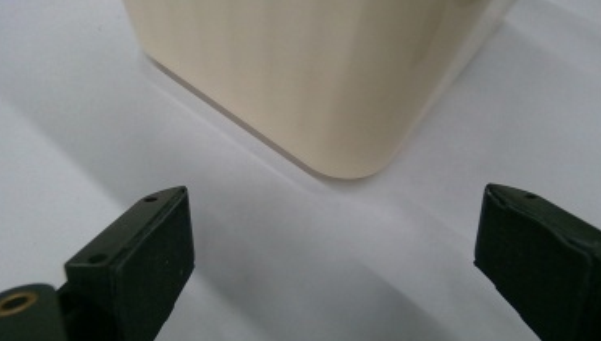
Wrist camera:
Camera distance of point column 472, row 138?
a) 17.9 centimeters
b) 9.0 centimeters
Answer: a
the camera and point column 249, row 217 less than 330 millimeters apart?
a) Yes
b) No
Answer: a
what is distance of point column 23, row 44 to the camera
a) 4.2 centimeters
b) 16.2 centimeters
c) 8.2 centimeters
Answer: b
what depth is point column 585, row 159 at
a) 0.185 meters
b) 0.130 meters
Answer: a
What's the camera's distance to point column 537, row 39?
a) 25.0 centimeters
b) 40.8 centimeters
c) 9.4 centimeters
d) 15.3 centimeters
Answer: a
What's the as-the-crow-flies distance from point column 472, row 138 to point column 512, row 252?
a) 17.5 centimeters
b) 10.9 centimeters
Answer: b
